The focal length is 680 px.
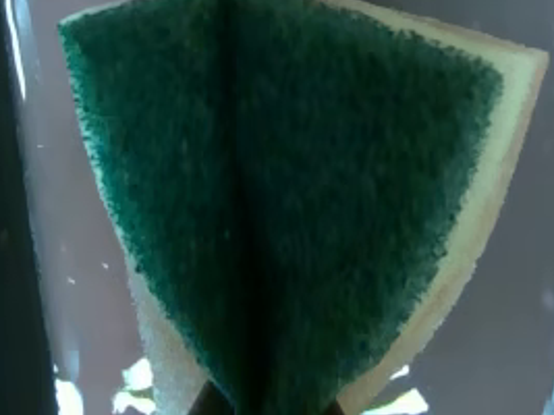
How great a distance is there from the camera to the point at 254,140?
0.277 feet

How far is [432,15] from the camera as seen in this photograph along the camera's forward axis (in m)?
0.186

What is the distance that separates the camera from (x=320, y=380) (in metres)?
0.081

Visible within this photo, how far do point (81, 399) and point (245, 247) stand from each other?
0.172m

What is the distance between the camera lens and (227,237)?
3.34 inches

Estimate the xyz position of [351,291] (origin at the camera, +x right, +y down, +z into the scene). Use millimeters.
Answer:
(9, 10, 81)

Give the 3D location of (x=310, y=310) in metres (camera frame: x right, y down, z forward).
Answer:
(0.004, 0.012, 0.082)

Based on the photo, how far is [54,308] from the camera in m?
0.221

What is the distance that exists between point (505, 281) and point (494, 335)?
0.063ft

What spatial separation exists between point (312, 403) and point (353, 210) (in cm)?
2.3

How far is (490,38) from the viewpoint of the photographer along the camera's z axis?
18.7cm

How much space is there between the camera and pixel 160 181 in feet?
0.278

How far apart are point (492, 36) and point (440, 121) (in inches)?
4.90

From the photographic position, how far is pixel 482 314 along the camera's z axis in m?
0.218

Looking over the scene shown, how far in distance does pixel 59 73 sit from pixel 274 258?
0.136 meters

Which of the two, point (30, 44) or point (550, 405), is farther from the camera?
point (550, 405)

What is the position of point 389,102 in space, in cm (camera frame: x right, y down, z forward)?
(1.3, -1.2, 7.7)

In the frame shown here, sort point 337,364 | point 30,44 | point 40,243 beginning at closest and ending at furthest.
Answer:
1. point 337,364
2. point 30,44
3. point 40,243

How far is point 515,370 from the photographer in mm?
224

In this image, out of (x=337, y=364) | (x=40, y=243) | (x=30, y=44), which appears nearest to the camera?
(x=337, y=364)
